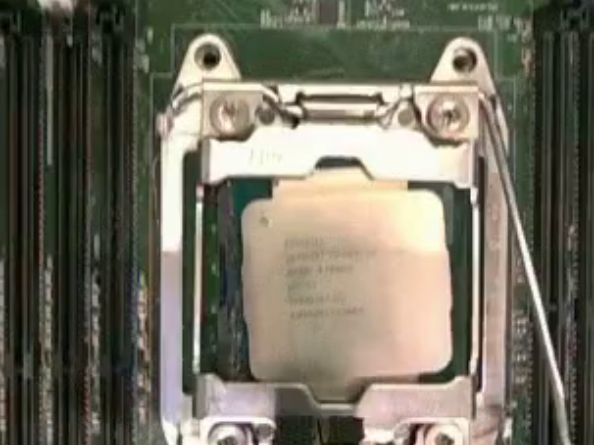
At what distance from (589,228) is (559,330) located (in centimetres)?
2.3

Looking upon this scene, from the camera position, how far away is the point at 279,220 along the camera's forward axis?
0.162m

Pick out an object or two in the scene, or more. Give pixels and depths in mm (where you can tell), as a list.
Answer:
- cpu cover [181,281]: 169 mm
- thin wire lever [538,298]

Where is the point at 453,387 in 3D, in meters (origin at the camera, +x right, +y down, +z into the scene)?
(0.033, 0.035, 0.170)

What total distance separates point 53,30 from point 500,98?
0.317 ft

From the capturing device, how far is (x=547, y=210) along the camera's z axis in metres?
0.172

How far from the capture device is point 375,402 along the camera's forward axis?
0.549ft

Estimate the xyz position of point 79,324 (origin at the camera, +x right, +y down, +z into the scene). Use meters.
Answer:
(-0.047, 0.022, 0.168)

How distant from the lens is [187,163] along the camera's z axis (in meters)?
0.165

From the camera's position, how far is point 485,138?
0.555 feet

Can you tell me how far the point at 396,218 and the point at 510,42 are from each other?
47 mm

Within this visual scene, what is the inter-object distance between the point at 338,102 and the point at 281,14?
2.3 centimetres

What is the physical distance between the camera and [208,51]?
0.551 feet

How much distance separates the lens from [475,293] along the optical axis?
0.170m

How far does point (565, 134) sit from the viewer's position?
0.170 m
